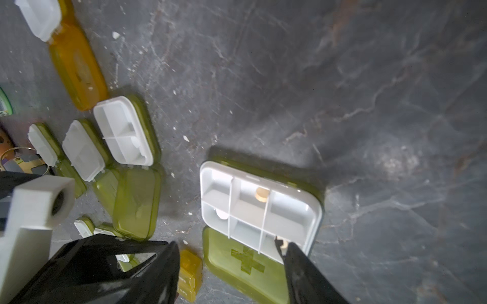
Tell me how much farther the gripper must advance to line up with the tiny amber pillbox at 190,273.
Around 65 mm.
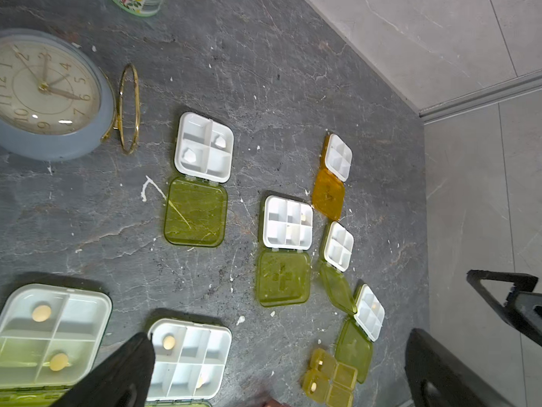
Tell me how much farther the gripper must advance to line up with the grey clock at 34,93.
Around 133 mm.
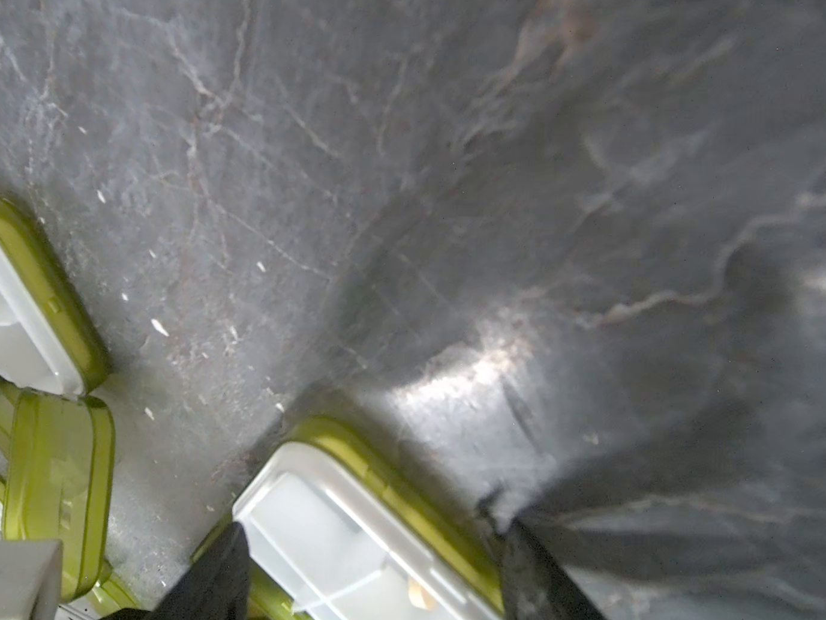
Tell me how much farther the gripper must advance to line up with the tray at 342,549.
Around 9 mm.
